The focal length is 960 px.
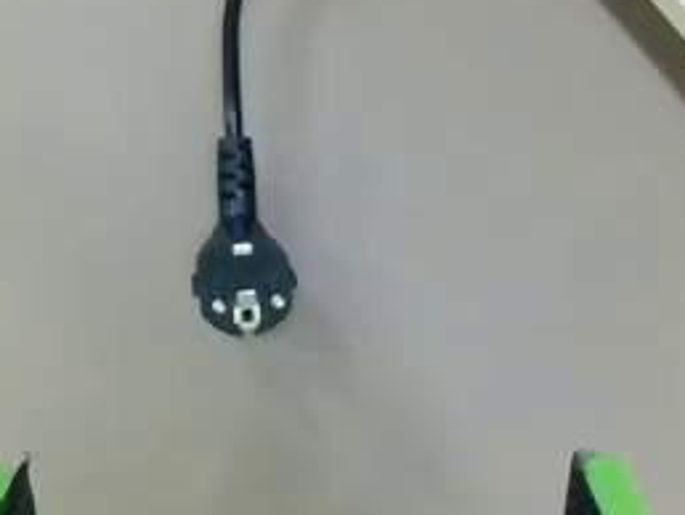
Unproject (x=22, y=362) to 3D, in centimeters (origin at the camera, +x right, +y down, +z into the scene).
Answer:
(-12.0, 4.0, 34.8)

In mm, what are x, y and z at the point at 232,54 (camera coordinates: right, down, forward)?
(-41, -77, 357)

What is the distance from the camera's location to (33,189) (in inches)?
14.05

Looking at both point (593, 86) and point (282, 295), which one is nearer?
point (282, 295)

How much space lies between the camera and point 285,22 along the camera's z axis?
37.2 cm

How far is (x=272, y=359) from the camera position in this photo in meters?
0.354

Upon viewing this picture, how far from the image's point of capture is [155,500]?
0.344 meters

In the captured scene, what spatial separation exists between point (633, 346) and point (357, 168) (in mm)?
128

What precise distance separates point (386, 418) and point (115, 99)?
0.160 meters

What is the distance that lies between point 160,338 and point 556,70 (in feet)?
0.614

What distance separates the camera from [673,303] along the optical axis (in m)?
0.366

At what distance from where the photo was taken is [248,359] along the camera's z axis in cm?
35.4

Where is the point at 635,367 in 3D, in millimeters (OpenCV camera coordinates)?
(114, 43, 362)

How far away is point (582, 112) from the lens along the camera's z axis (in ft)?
1.226

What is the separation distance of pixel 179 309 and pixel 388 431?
0.296ft

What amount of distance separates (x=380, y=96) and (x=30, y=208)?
0.466ft

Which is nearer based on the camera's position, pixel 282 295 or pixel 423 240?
pixel 282 295

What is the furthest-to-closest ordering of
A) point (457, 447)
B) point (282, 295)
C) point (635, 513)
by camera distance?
1. point (457, 447)
2. point (282, 295)
3. point (635, 513)

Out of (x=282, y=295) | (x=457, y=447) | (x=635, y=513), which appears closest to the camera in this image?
(x=635, y=513)

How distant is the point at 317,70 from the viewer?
1.214ft

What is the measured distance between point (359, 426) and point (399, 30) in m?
0.154

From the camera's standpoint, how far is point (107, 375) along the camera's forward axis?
0.349 metres

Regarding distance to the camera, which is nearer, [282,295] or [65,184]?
[282,295]
